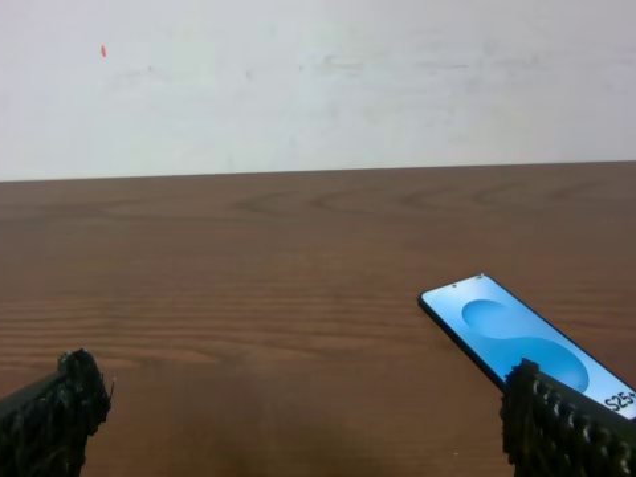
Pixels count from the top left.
By how much, and which way, is the phone at 492,325 off to the side of the gripper, in inches? Roughly is fine. Use a full sentence.
Relative to the jaws, the side-to-side position of the phone at 492,325 is 6 in to the right.
How far forward of the tool tip is the phone at 492,325, along the tool axis, in inches? Roughly is fine. Use a full sentence.
Projected onto the approach axis, the distance from the fingertips to the phone at 492,325 comes to 8 in.
